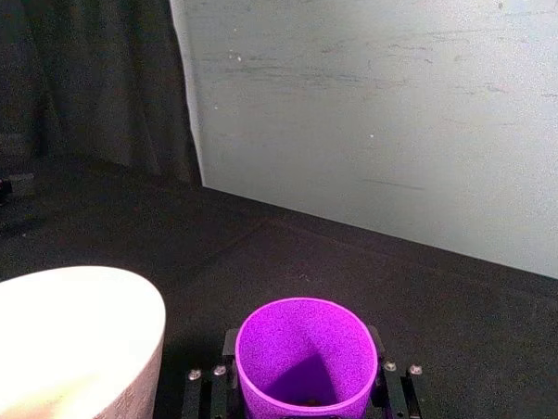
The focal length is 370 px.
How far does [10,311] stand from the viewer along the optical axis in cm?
21.1

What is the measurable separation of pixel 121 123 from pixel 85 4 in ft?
0.83

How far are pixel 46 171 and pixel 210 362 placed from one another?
58.7 cm

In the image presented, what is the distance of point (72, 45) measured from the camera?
763 millimetres

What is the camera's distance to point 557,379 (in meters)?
0.24

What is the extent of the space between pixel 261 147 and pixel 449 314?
0.63 m

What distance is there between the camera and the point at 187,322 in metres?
0.30

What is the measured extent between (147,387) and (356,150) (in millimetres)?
625

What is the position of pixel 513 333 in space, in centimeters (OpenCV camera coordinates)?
(17.5, 9.3, 27.2)

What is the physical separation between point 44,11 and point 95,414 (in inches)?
33.46

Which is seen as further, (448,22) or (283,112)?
(283,112)

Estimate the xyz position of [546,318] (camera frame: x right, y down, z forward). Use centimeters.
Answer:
(20.9, 8.5, 28.5)

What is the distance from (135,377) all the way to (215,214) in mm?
335

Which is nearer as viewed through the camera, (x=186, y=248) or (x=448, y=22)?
(x=186, y=248)

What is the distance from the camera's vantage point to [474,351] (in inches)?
10.18

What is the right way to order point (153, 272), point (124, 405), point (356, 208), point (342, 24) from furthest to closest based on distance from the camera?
point (356, 208) → point (342, 24) → point (153, 272) → point (124, 405)

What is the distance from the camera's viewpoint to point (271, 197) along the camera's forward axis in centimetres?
89.5

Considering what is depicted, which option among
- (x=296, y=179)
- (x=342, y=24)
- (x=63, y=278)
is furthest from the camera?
(x=296, y=179)

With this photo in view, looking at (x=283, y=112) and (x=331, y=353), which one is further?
(x=283, y=112)

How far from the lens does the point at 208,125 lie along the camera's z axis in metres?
0.93

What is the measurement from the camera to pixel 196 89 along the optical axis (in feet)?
2.99

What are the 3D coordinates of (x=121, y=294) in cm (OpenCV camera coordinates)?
(-9.5, 5.1, 22.0)

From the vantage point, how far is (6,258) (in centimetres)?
39.8
